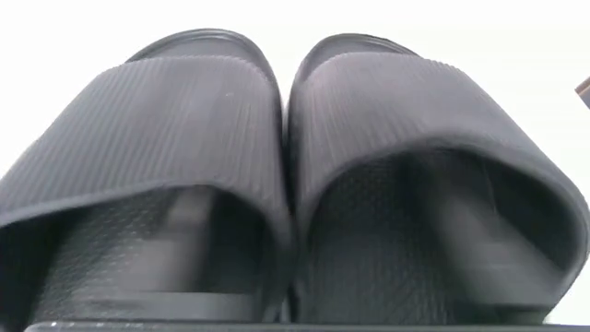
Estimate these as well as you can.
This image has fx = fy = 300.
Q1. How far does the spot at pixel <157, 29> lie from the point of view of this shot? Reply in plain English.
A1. Close to 8.0 inches.

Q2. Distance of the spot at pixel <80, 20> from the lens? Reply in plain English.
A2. It's about 7.8 inches away.

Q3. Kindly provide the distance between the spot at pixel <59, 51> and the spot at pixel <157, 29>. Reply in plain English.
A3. That's roughly 2.4 inches.

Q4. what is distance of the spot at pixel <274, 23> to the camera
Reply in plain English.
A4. The camera is 8.4 inches from the spot at pixel <274, 23>.

